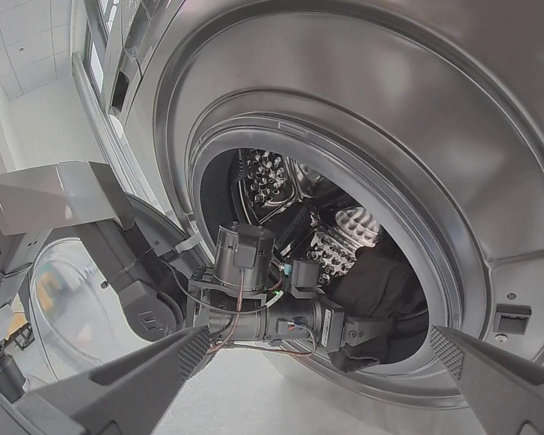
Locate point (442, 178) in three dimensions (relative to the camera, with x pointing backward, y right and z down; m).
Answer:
(-0.091, 0.077, -0.018)

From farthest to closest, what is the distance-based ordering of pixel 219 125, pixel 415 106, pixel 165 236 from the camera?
pixel 165 236, pixel 219 125, pixel 415 106

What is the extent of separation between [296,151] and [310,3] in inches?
3.13

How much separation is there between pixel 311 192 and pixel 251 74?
1.511ft

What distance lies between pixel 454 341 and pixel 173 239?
1.184 ft

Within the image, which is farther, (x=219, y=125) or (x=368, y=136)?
(x=219, y=125)

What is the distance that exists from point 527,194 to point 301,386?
0.667 metres

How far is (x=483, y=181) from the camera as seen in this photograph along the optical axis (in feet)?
0.249

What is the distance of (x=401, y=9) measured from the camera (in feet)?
0.197

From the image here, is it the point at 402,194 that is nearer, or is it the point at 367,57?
the point at 367,57

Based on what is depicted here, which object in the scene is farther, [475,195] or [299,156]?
[299,156]

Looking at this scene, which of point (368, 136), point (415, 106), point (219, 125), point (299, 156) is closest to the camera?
point (415, 106)

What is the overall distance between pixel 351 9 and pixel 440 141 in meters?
0.067

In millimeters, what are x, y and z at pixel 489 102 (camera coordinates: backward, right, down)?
(-57, 76, -42)

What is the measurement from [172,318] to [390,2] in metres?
0.258

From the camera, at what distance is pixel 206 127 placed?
0.204 metres

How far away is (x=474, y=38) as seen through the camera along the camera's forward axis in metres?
0.049

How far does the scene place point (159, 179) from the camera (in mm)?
354

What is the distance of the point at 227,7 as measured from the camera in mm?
109

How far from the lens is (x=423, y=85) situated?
0.073 meters

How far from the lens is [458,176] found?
3.31 inches

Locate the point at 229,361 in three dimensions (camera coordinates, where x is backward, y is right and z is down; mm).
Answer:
(-756, -158, 492)

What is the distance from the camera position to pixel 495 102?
0.056 meters
